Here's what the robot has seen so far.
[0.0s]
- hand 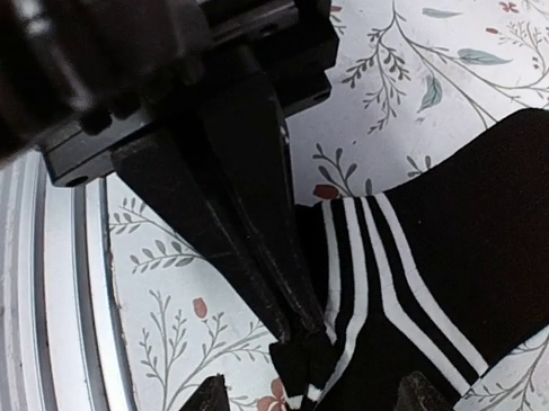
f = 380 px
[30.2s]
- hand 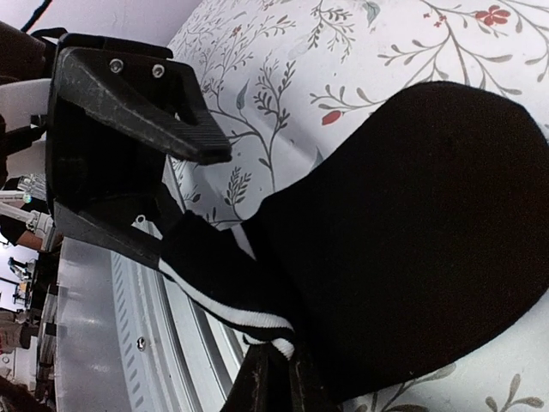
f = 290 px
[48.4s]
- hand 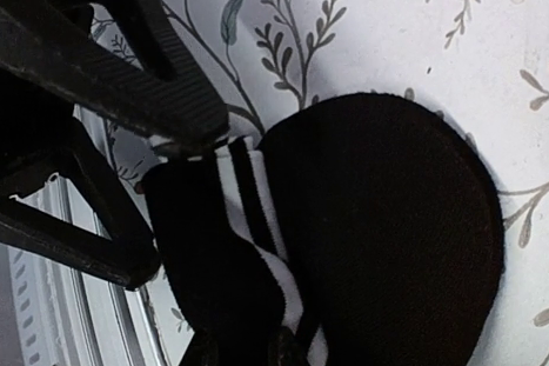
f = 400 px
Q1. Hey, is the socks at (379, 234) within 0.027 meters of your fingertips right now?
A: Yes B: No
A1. B

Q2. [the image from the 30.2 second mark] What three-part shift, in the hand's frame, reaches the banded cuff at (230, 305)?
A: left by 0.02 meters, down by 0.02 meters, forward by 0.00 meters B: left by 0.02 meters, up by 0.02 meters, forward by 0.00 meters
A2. B

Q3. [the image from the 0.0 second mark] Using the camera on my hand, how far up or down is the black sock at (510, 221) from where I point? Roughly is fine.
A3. Up by 0.02 meters.

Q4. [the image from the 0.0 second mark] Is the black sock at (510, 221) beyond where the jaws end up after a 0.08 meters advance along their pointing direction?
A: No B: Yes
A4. A

